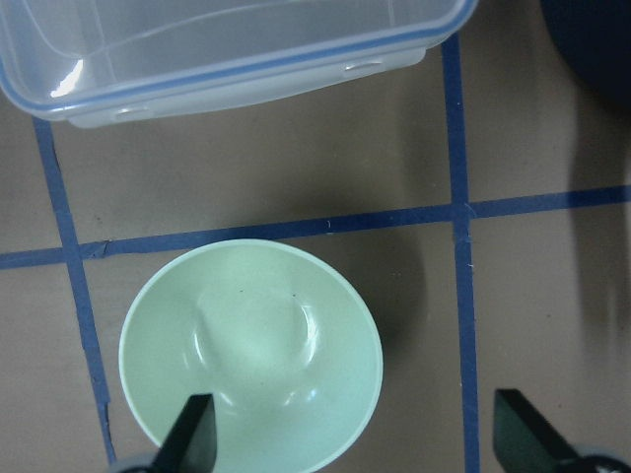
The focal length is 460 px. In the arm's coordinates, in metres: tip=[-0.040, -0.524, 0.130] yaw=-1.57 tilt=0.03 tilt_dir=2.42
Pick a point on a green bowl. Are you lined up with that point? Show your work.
Green bowl: at (250, 322)
Going straight down, the gripper lands at: (342, 319)
Error right in the picture: about -0.056 m
Error up in the picture: about -0.011 m
Picture right, in the arm's axes = (cos(yaw), sin(yaw)) = (cos(-1.57), sin(-1.57)) = (0.001, -1.000)
Picture up, in the arm's axes = (-sin(yaw), cos(yaw)) = (1.000, 0.001)
Move = error right * picture right + error up * picture up = -0.056 * (0.001, -1.000) + (-0.011) * (1.000, 0.001) = (-0.011, 0.056) m
Target = tip + move = (-0.040, -0.524) + (-0.011, 0.056) = (-0.051, -0.468) m
Distance to move = sqrt((-0.011)^2 + 0.056^2) = 0.057 m
Lined up (within 0.02 m)? 0.057 >= 0.02, so no
